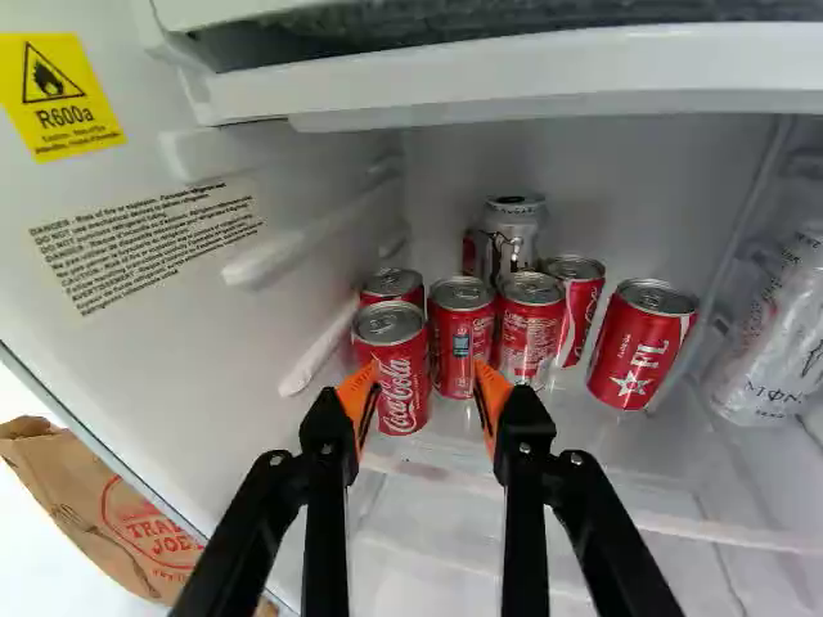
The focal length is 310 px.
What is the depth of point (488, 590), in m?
0.428
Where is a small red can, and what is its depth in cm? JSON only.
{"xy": [461, 301], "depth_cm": 24.3}
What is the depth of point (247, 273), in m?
0.164
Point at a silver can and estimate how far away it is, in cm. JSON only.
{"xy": [761, 378], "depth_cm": 22.3}
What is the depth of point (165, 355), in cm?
13.1
